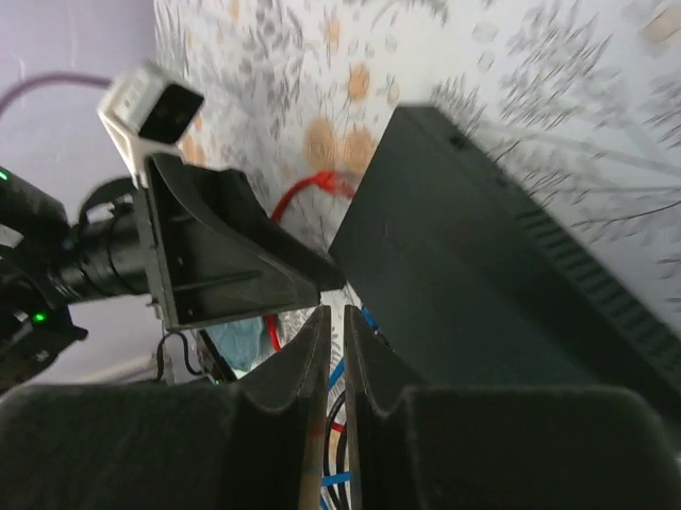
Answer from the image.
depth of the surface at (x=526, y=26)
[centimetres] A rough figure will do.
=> approx. 16cm
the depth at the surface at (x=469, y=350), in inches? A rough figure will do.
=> approx. 7in
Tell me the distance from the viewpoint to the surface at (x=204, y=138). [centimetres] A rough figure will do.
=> approx. 45cm
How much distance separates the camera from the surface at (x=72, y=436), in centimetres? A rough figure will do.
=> approx. 3cm
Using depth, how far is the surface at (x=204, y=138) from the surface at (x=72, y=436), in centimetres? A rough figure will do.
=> approx. 46cm
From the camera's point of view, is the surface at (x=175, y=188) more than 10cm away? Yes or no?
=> yes
